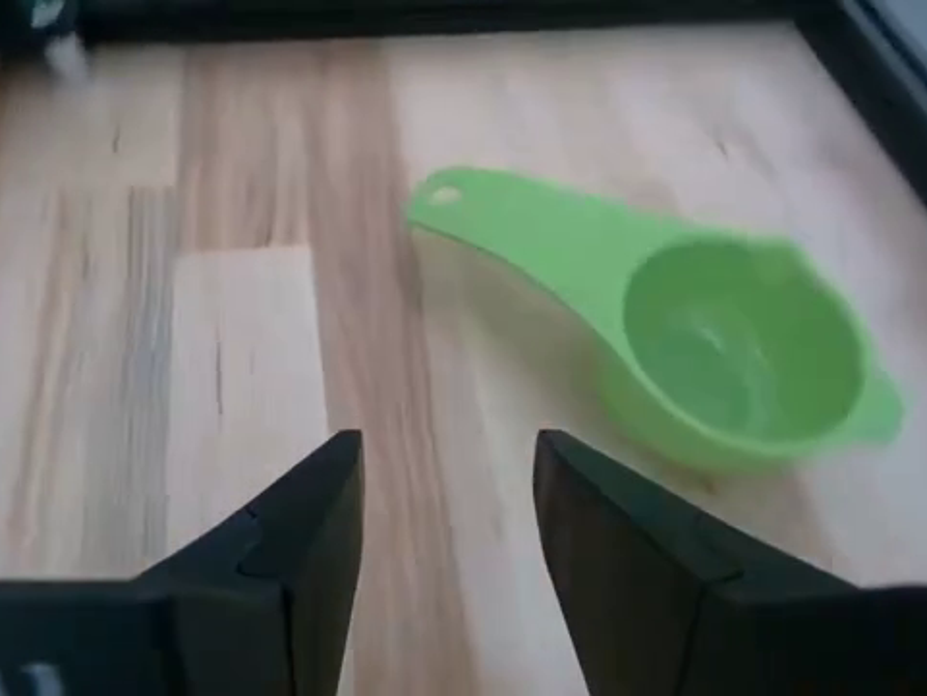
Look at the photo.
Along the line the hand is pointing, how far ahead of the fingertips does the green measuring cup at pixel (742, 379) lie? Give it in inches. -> 2.6 in
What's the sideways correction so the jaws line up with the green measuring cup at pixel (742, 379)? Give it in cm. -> Right by 8.7 cm
